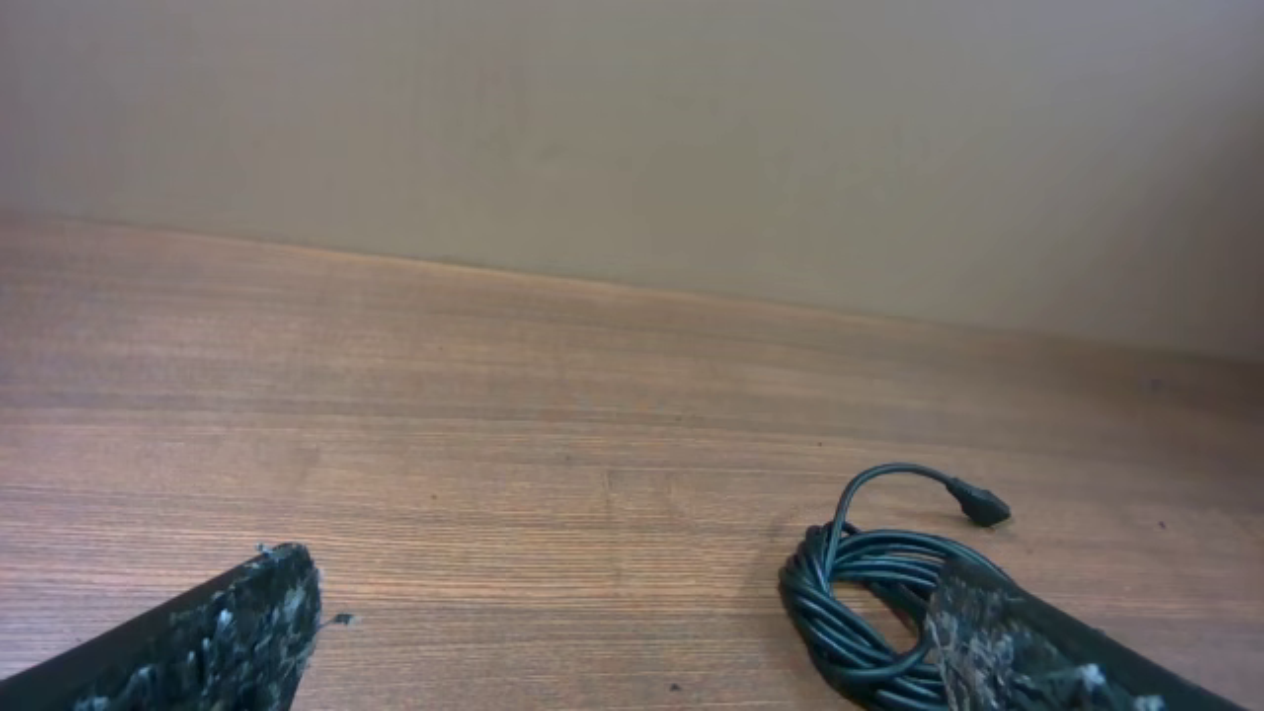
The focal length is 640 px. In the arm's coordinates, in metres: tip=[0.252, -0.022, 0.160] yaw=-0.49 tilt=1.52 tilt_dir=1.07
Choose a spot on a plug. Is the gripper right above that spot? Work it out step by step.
Plug: at (980, 502)
Spot straight below the gripper: below the picture
Offset right in the picture ≈ 0.250 m
Offset up in the picture ≈ 0.240 m
Picture right, in the arm's axes = (cos(yaw), sin(yaw)) = (cos(-0.49), sin(-0.49)) = (0.882, -0.471)
Picture up, in the arm's axes = (-sin(yaw), cos(yaw)) = (0.471, 0.882)
Move = offset right · picture right + offset up · picture up = 0.250 · (0.882, -0.471) + 0.240 · (0.471, 0.882) = (0.334, 0.094) m
Goal = tip + move = (0.252, -0.022) + (0.334, 0.094) = (0.586, 0.072) m
Length of the move = √(0.334² + 0.094²) = 0.347 m
Lined up (within 0.02 m)? 0.347 ≥ 0.02, so no
